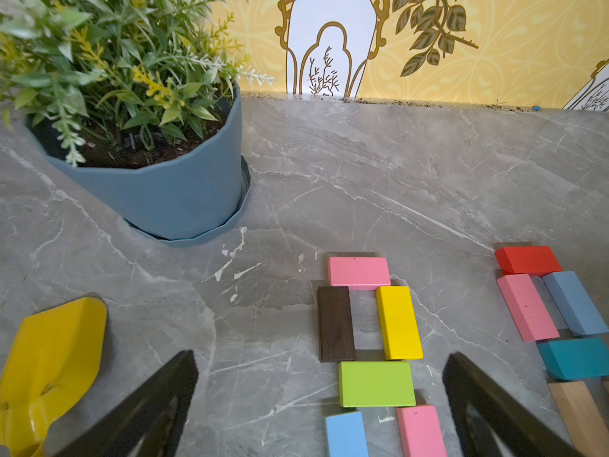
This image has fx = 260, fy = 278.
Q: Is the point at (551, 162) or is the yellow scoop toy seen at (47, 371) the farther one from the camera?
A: I think the point at (551, 162).
